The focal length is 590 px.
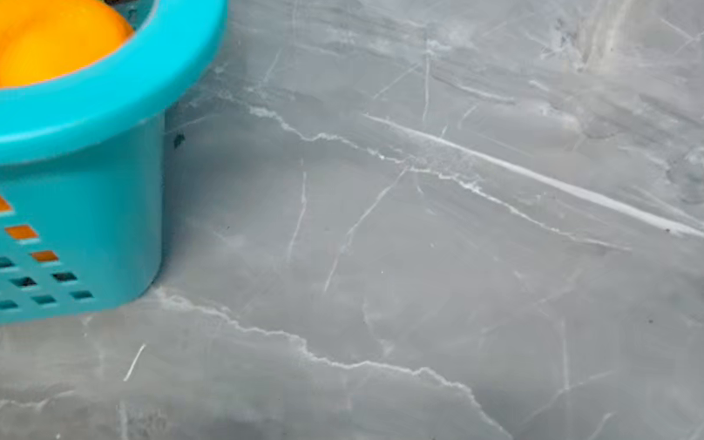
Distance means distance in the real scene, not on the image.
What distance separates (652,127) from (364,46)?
0.412ft

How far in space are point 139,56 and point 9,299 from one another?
0.10m

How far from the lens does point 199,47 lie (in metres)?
0.10

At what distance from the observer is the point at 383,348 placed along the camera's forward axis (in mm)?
182

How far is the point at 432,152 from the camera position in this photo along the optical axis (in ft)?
0.76

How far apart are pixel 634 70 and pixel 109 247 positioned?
0.760 feet

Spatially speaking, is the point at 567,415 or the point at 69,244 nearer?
the point at 69,244

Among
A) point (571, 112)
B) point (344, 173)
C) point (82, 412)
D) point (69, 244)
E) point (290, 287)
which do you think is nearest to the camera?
point (69, 244)

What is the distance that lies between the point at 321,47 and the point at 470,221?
11.0 cm

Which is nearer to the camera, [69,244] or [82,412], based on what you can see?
[69,244]

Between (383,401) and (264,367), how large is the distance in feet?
0.12

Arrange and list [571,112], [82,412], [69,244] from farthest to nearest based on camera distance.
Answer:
[571,112] → [82,412] → [69,244]

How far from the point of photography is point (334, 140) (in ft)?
0.77

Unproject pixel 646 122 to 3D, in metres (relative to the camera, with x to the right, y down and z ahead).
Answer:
(0.120, -0.038, 0.247)

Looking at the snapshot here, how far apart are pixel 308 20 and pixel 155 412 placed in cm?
18.7

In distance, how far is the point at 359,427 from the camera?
0.17 m

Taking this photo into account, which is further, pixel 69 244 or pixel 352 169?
pixel 352 169

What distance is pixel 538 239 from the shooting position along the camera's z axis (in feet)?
0.69

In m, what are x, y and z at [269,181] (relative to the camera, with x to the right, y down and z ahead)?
(-0.032, -0.014, 0.220)

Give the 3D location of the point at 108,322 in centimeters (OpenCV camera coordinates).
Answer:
(-7.8, 3.1, 18.3)

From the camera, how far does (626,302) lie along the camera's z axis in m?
0.20

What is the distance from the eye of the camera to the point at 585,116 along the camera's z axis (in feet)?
0.81

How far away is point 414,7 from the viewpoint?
0.954ft
